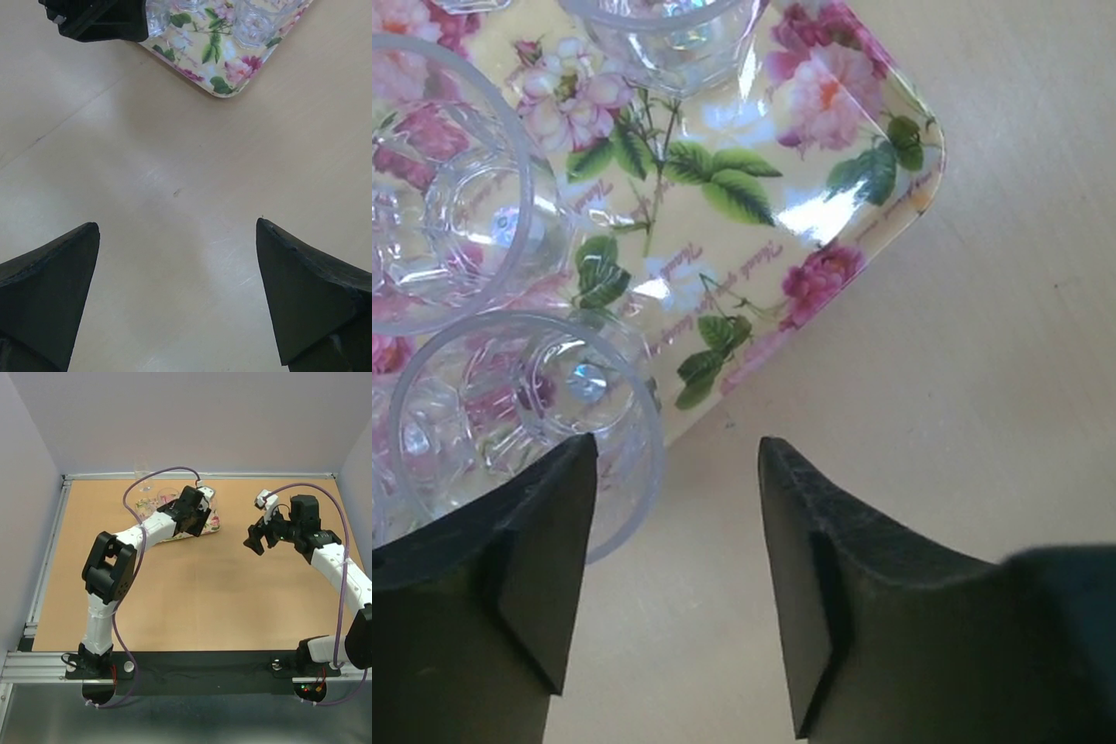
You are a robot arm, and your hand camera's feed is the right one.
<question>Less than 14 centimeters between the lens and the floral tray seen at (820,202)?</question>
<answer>No</answer>
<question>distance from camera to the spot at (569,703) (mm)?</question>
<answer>Close to 227 millimeters.</answer>
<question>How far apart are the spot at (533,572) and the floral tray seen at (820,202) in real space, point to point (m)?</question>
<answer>They're about 0.15 meters apart.</answer>
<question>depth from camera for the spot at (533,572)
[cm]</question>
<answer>9 centimeters, roughly.</answer>
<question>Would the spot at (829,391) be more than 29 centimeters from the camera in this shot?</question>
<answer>No</answer>
